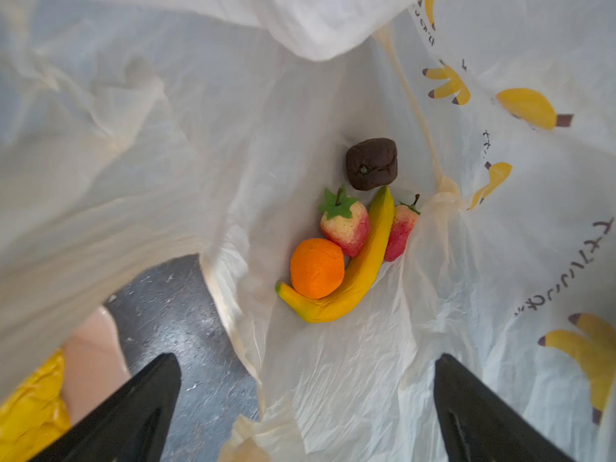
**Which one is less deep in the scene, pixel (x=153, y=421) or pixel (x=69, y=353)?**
Pixel (x=153, y=421).

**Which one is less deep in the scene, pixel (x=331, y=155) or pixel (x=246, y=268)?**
Pixel (x=246, y=268).

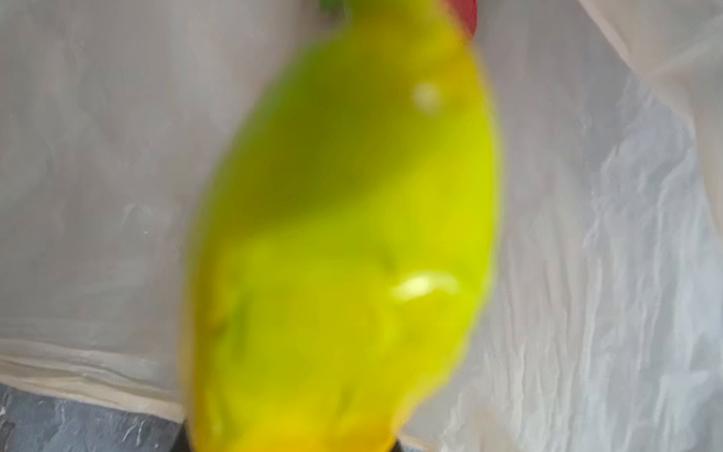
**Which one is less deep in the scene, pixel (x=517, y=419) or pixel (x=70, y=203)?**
Pixel (x=70, y=203).

